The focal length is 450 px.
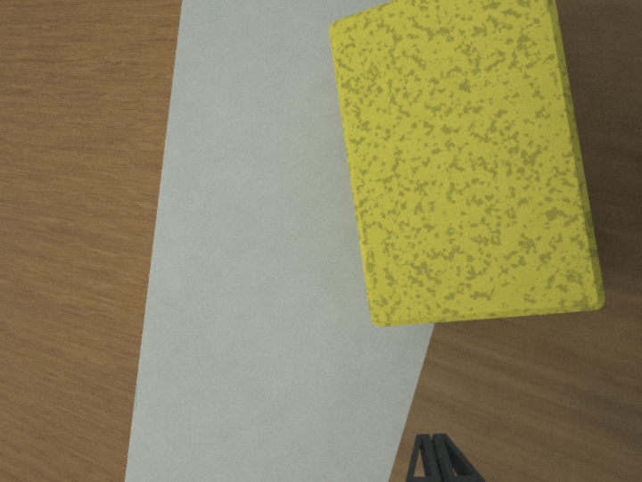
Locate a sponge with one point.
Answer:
(465, 162)

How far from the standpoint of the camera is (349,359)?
17.8cm

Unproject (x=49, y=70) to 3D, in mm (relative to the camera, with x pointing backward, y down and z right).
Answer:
(-1536, -583, -931)

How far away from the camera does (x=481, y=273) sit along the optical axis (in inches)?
4.78

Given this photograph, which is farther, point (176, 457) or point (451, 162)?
point (176, 457)

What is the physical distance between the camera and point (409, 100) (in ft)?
0.419

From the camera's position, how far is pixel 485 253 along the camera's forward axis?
0.396ft

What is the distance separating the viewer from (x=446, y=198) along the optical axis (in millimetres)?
124

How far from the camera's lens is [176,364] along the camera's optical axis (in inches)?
8.25

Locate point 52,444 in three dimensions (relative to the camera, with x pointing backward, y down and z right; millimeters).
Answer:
(-1558, 706, -935)

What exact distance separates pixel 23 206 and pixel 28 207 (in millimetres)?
28

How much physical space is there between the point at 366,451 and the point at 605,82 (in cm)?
15.6

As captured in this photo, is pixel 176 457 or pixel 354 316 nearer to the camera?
pixel 354 316

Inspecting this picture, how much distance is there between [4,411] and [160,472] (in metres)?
1.877

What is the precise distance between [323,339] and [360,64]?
0.345 ft

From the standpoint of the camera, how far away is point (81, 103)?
1.483m

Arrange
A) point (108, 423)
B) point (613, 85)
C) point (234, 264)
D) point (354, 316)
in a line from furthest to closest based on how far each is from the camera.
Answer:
point (108, 423) > point (234, 264) > point (354, 316) > point (613, 85)

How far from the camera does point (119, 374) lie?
1439 mm
